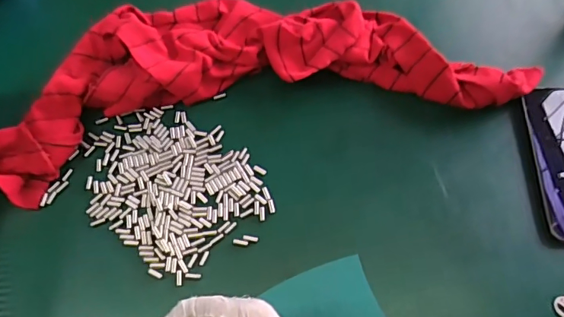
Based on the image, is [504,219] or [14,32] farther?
[14,32]

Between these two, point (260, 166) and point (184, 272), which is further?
point (260, 166)

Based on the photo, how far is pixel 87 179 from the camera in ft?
1.437

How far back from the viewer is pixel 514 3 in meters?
0.549

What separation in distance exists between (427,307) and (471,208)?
3.88 inches

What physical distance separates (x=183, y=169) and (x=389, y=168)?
198mm

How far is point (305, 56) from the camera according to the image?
1.542ft

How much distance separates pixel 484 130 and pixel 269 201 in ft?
0.721

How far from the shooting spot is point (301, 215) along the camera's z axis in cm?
42.5

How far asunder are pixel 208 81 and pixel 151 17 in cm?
9.9

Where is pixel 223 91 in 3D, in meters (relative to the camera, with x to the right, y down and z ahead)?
(-0.062, -0.070, 0.481)

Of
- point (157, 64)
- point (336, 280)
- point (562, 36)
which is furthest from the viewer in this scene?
point (562, 36)

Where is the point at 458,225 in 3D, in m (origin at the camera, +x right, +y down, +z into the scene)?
(0.159, 0.060, 0.423)

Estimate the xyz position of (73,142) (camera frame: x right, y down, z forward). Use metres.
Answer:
(-0.203, -0.016, 0.443)

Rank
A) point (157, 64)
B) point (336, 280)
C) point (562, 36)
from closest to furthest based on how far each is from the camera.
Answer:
point (336, 280), point (157, 64), point (562, 36)

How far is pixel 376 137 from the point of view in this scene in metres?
0.461

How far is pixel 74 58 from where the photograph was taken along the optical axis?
45.4 cm

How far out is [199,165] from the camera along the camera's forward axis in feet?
1.466

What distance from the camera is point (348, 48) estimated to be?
0.469 m

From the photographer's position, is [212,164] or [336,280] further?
[212,164]

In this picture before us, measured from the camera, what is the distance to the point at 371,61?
47.4cm

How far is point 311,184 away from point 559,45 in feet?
1.118

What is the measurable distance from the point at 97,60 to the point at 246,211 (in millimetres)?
219
